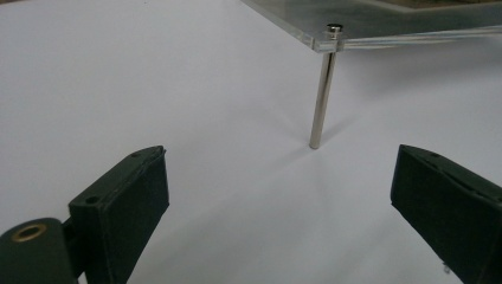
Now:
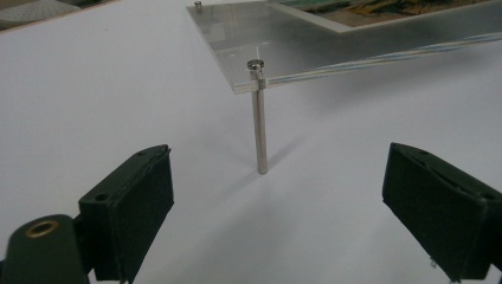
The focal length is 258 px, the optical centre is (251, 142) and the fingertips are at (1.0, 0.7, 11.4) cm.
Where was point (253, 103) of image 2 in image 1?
[322, 69]
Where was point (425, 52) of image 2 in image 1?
[491, 33]
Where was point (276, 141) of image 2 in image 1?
[331, 117]
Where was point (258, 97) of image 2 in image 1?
[330, 62]
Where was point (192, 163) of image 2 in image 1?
[239, 135]
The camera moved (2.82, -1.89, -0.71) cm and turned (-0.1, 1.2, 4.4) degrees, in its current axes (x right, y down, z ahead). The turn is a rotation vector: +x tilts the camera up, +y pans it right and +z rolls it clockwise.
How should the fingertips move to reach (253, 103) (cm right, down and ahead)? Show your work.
Same point in image 1: (322, 69)
Lens distortion: small
With the camera's turn undone = (322, 69) rotated by (0.1, -1.2, -4.4) degrees = (310, 64)
Disparity in x = 310 - 253 = 57 px
Pixels from centre = 310 - 251 = 59 px
Depth = (focal length × move right - pixels from centre × move ahead) / disparity = (258 × 2.82 - 59 × (-0.71)) / 57 = (727.56 - (-41.89)) / 57 = 769.45 / 57 = 13.5 cm
Right of the camera = (x - centre x) × depth / focal length = (253 - 251) × 13.5 / 258 = 0.1 cm
Down from the camera = (y - centre y) × depth / focal length = (103 - 142) × 13.5 / 258 = -2.0 cm
Offset = (right, down, depth) - fingertips = (0.1, -2.0, 13.5) - (1.0, 0.7, 11.4) = (-0.9, -2.7, 2.1) cm
Would closing now pinch that exact spot? no
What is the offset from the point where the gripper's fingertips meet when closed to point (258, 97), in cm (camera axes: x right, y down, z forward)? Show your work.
Same point in image 1: (330, 62)
Lens distortion: small
With the camera's turn undone = (330, 62) rotated by (0.1, -1.2, -4.4) degrees = (318, 56)
Disparity in x = 318 - 258 = 60 px
Pixels from centre = 318 - 251 = 67 px
Depth = (focal length × move right - pixels from centre × move ahead) / disparity = (258 × 2.82 - 67 × (-0.71)) / 60 = (727.56 - (-47.57)) / 60 = 775.13 / 60 = 12.9 cm
Right of the camera = (x - centre x) × depth / focal length = (258 - 251) × 12.9 / 258 = 0.3 cm
Down from the camera = (y - centre y) × depth / focal length = (97 - 142) × 12.9 / 258 = -2.2 cm
Offset = (right, down, depth) - fingertips = (0.3, -2.2, 12.9) - (1.0, 0.7, 11.4) = (-0.7, -2.9, 1.5) cm
Would closing now pinch that exact spot? no
